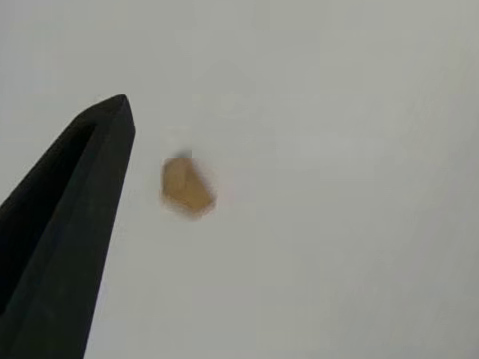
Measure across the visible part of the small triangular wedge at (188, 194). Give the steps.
Real span: about 5.0 cm
Edges: (167, 158), (200, 215)
Span in the image = sqrt((200 - 167)^2 + (215 - 158)^2) = 66 px
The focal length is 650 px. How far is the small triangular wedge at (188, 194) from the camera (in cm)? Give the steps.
Distance from the camera = focal length * real span / span in the image = 650 * 5.0 / 66 = 49.2 cm
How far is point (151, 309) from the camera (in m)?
0.52
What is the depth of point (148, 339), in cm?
52.8
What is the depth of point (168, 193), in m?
0.49
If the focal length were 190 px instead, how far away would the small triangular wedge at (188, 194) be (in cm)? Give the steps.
Distance from the camera = focal length * real span / span in the image = 190 * 5.0 / 66 = 14.4 cm
